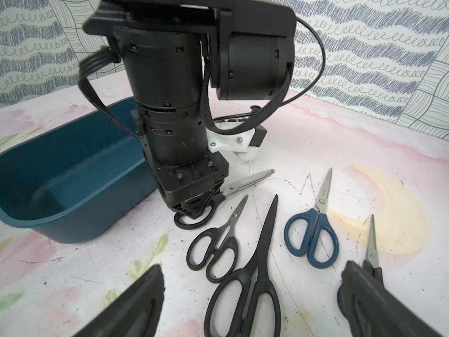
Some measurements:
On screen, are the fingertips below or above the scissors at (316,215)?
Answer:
below
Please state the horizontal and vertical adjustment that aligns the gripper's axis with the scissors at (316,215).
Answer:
0.088m to the right / 0.086m down
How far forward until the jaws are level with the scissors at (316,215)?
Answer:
roughly 0.141m
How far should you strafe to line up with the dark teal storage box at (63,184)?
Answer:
0.293m to the left
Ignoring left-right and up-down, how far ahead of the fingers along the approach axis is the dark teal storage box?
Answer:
roughly 0.184m
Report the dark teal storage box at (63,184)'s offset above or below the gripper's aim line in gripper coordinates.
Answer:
0.068m down
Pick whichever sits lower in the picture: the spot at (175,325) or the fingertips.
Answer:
the spot at (175,325)
